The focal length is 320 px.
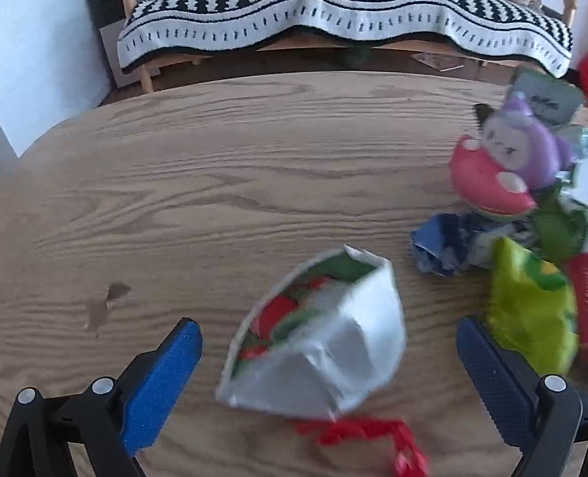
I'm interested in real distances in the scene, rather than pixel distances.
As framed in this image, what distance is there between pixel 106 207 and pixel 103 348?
4.91 inches

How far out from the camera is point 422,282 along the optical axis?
0.578ft

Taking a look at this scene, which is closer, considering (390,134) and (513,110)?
(513,110)

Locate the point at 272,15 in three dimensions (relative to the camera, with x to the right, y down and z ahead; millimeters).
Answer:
(-79, -644, 745)

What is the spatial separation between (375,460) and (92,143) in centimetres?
39.1

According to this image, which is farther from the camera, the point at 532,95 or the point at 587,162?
the point at 532,95

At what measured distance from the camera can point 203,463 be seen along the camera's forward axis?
12.4 cm

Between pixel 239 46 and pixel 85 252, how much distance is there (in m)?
0.851

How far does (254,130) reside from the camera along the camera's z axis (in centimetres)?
27.7

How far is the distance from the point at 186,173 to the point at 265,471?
0.223 metres

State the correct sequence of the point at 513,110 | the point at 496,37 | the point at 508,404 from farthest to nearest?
the point at 496,37 → the point at 513,110 → the point at 508,404

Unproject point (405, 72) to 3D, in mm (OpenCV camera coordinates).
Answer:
(510, -790, 1270)

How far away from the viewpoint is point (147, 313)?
177 millimetres

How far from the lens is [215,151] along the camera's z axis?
262mm

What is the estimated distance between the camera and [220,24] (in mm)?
764

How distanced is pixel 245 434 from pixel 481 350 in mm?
117

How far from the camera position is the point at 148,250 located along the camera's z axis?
20.5 cm

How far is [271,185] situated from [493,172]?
153mm

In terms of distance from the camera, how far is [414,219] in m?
0.205

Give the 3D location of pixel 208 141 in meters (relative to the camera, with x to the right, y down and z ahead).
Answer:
(-0.080, -0.089, 0.273)

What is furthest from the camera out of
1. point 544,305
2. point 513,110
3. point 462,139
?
point 462,139

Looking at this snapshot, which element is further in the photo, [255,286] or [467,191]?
[255,286]

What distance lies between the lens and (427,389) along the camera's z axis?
0.456ft
